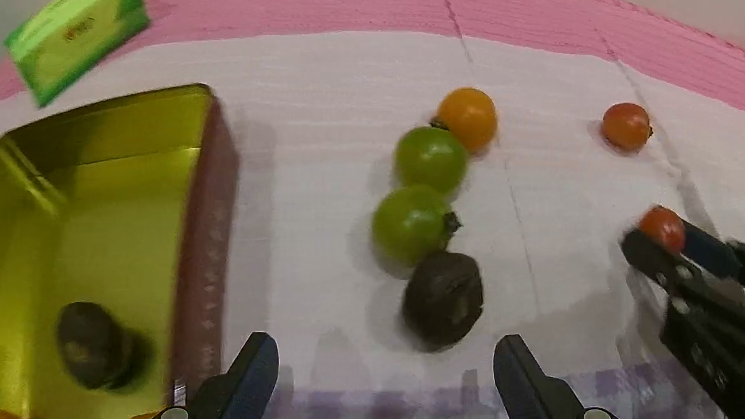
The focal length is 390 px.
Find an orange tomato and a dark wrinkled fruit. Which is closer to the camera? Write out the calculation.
Orange tomato: pixel (464, 113), depth ≈ 18.9 cm
Dark wrinkled fruit: pixel (444, 297), depth ≈ 14.0 cm
Depths: 14.0 < 18.9
Answer: dark wrinkled fruit
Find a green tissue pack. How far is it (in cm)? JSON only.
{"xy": [76, 30], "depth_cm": 21.7}
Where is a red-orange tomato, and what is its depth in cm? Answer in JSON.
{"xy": [659, 222], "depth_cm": 16.8}
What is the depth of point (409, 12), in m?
0.281
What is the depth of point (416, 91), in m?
0.235
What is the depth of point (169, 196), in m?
0.189
